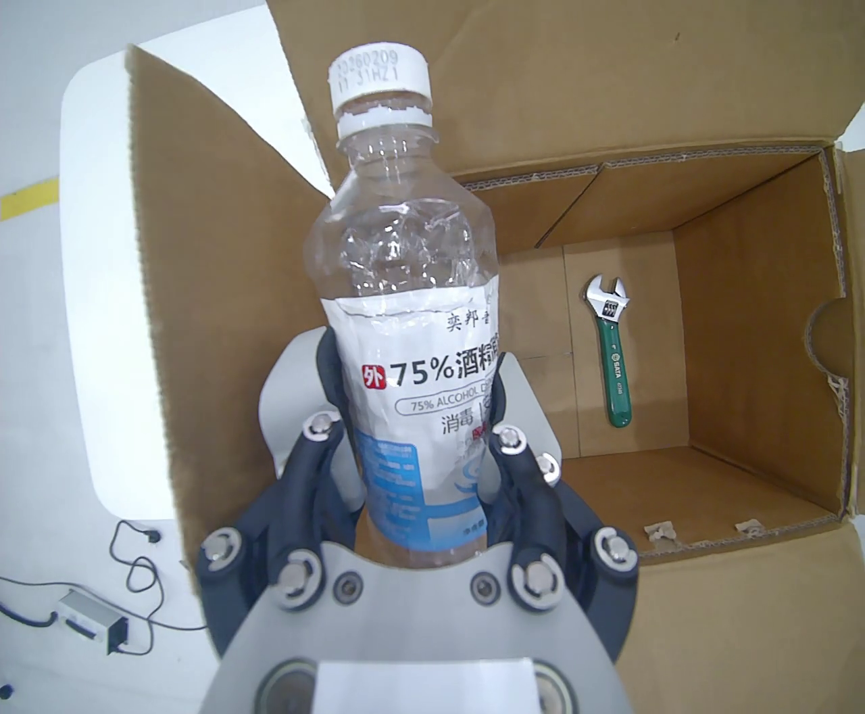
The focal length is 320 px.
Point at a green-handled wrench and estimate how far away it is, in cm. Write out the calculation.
Location: (611, 354)
Endpoints: (601, 275), (631, 420)
Apparent span = √((631 − 601)² + (420 − 275)²) = 148 px
Physical span ≈ 15.1 cm
Distance from the camera = focal length × physical span / apparent span = 320 × 15.1 / 148 = 32.6 cm
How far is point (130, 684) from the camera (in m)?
1.057
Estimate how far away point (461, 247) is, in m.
0.093
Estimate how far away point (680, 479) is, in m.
0.255
